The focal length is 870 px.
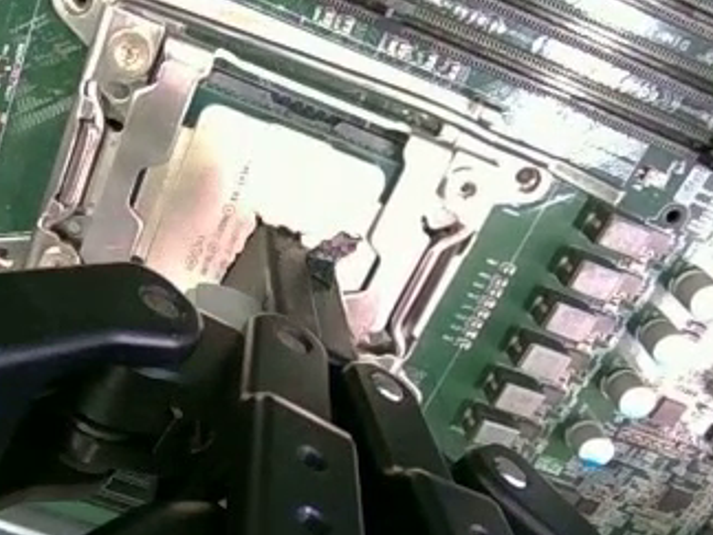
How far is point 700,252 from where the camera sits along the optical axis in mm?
196

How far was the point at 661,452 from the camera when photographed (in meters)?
0.217

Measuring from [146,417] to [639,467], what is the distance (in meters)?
0.150

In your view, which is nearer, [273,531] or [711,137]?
[273,531]

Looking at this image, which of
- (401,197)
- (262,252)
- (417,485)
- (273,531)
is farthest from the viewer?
(401,197)

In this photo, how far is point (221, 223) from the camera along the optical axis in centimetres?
17.3

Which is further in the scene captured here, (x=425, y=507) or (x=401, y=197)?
(x=401, y=197)

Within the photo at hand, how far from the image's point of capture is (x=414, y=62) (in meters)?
0.171

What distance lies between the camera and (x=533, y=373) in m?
0.196

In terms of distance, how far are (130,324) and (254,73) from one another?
0.077m

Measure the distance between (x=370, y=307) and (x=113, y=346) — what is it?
9.3cm

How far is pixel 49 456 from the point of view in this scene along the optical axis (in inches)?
3.98

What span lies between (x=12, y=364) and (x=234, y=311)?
0.168ft

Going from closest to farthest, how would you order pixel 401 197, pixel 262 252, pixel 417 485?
pixel 417 485
pixel 262 252
pixel 401 197

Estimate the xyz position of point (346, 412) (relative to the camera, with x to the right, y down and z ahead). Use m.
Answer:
(-0.002, 0.020, 0.119)

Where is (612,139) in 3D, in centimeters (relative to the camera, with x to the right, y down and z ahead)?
(4.9, -2.5, 18.3)

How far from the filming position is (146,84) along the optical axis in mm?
162

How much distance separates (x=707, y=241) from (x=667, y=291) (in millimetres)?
13

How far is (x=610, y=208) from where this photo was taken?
187 millimetres

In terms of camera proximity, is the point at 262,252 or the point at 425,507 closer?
the point at 425,507

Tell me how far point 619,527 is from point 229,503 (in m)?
0.167

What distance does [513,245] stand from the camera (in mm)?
190

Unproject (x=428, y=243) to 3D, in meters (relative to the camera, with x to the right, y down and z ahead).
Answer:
(0.014, -0.005, 0.183)
